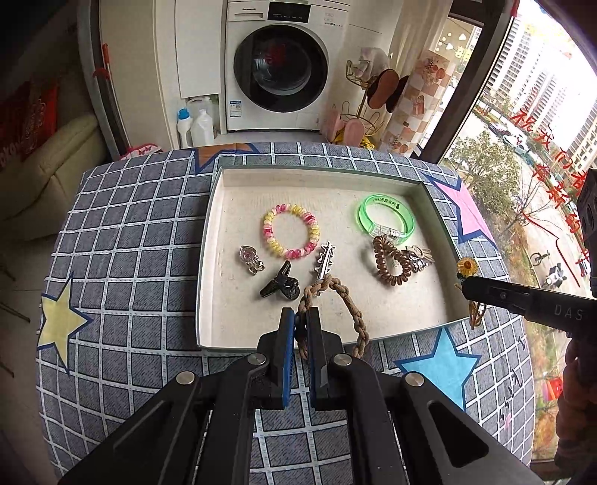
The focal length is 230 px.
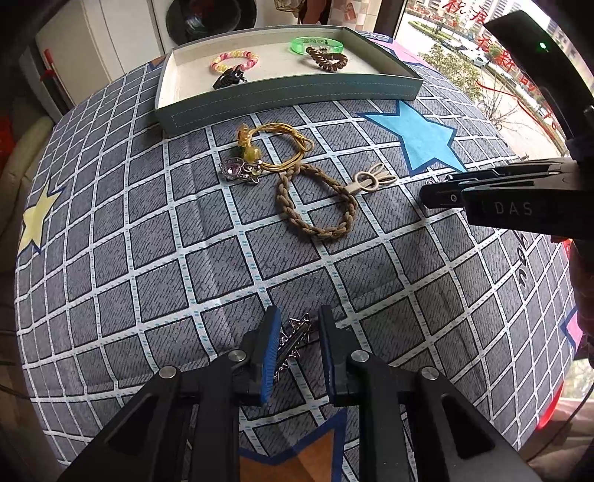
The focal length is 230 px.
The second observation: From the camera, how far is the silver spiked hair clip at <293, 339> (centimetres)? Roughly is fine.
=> 12 cm
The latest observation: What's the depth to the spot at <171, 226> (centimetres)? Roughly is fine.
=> 14 cm
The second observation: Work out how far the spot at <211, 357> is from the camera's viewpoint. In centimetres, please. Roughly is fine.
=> 12 cm
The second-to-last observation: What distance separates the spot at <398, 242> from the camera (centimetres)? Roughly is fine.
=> 27 cm
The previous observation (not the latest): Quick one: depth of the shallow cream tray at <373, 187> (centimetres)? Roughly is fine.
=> 31 cm
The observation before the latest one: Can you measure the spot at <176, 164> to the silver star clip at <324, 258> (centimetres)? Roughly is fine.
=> 27 cm
